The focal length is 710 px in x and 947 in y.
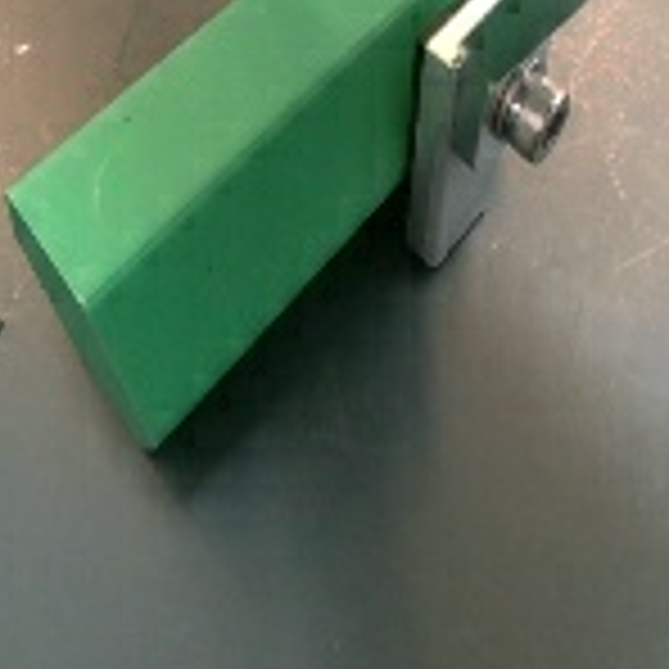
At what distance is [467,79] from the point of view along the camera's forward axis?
0.120m

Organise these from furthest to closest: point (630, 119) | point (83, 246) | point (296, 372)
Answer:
point (630, 119) → point (296, 372) → point (83, 246)

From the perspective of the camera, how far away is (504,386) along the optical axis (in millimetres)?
130

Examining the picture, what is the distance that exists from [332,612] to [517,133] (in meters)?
0.070

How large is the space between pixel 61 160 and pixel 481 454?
8.1 centimetres

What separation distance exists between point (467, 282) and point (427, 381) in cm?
1.9

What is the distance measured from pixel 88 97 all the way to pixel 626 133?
12.0 cm

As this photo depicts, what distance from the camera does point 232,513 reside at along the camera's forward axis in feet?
0.396

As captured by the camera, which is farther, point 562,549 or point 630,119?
point 630,119

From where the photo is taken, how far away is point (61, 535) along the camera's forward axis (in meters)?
0.119

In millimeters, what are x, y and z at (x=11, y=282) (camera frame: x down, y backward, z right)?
(-8, -138, -64)

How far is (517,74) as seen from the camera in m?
0.124

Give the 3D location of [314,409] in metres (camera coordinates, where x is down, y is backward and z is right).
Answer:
(0.010, -0.128, -0.004)

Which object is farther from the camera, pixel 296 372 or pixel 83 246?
pixel 296 372

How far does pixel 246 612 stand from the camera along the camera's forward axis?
0.376ft

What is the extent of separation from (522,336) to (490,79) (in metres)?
0.037

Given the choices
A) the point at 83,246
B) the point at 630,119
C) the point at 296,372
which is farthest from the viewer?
the point at 630,119

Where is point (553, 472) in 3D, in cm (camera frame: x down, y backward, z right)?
(1.8, -12.4, 3.8)

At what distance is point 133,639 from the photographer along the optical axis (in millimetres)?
113

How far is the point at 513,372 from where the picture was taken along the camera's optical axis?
131mm

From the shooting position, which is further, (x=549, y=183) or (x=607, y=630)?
(x=549, y=183)

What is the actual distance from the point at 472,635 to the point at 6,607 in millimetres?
74

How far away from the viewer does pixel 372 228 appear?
14.3 cm
